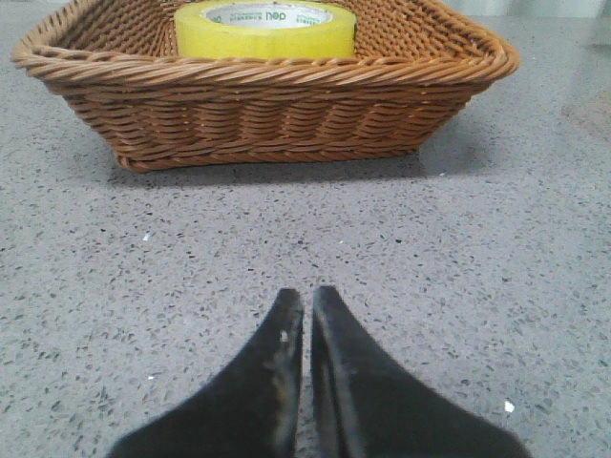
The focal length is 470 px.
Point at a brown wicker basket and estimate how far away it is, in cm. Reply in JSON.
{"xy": [267, 110], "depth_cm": 22.6}
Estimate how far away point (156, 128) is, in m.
0.23
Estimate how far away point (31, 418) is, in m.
0.14
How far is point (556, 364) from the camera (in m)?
0.16
